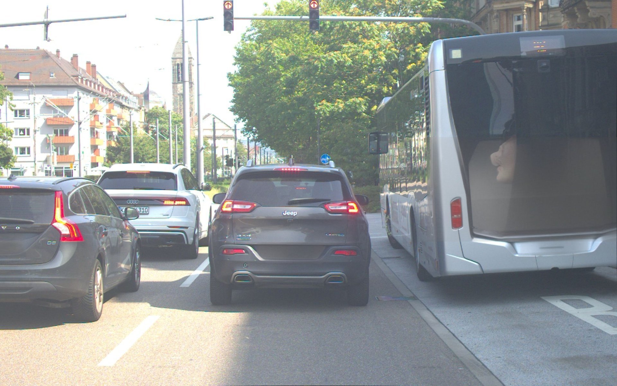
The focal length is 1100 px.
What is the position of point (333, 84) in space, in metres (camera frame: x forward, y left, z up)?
(73.73, -1.83, 6.93)

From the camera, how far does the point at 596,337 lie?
9.93 m

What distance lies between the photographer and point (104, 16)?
28.8m

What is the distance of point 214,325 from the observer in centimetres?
1129

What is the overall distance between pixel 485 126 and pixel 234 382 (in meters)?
5.18

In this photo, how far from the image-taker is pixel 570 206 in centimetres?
1209

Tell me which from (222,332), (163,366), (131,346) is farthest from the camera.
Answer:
(222,332)

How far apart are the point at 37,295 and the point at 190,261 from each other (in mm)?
8308

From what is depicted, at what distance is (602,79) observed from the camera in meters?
12.2

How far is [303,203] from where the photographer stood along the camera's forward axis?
12.0 meters

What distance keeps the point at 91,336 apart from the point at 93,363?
1.35 metres

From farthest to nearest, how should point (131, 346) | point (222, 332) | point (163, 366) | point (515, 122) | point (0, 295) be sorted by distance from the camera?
point (515, 122)
point (222, 332)
point (0, 295)
point (131, 346)
point (163, 366)

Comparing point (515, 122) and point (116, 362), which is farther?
point (515, 122)

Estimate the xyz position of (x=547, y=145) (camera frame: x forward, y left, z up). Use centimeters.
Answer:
(1212, -265, 48)

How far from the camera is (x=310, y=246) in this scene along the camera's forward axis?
11.9 m

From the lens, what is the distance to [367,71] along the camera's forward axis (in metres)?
76.2

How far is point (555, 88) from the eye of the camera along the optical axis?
12.1m

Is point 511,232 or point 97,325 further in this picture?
point 511,232

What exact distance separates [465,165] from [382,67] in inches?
2210

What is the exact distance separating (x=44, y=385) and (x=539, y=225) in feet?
20.2

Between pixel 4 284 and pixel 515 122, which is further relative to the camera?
pixel 515 122

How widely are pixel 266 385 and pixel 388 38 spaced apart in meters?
64.4

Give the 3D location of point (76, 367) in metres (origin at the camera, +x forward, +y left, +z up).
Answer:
(8.75, 1.82, -1.41)
